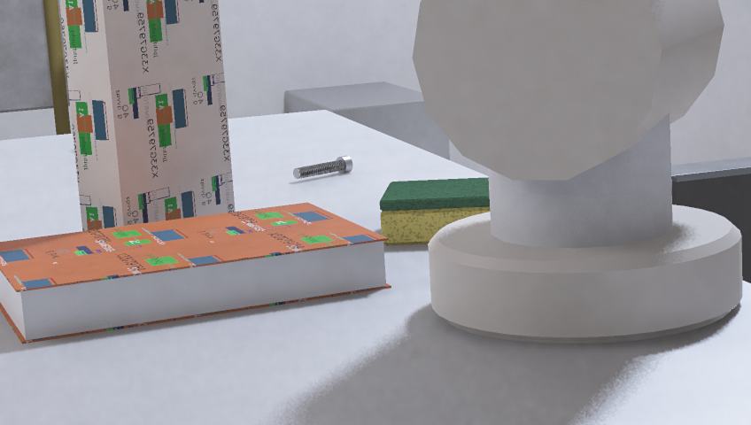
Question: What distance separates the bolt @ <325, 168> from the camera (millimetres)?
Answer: 1088

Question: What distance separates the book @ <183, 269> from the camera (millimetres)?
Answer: 708

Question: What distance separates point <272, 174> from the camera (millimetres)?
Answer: 1118

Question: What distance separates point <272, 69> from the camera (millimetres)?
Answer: 4628

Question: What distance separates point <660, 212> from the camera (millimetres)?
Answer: 657

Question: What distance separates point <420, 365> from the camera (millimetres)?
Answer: 612

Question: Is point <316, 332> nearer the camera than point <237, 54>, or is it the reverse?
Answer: point <316, 332>

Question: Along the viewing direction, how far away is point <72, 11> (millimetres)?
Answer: 819

